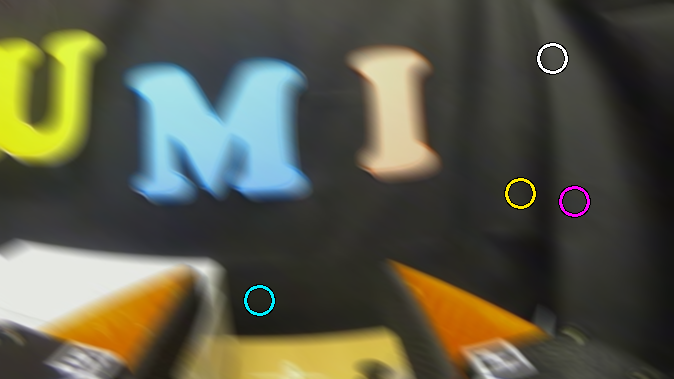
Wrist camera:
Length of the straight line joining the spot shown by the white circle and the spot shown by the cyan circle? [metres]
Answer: In the real scene, the spot shown by the white circle and the spot shown by the cyan circle are separated by 0.864 metres, point to point.
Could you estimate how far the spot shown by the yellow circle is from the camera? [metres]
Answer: The estimated depth of the spot shown by the yellow circle from the camera is 0.744 metres.
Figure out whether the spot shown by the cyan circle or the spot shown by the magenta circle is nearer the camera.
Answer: In this photo, of the spot shown by the magenta circle and the spot shown by the cyan circle, the one closer to the camera is the spot shown by the magenta circle.
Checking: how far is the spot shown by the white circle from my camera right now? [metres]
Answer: The distance between the lens and the spot shown by the white circle is 0.605 metres.
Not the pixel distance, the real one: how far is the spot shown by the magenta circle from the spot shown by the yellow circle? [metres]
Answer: The Euclidean distance from the spot shown by the magenta circle to the spot shown by the yellow circle measures 0.148 metres.
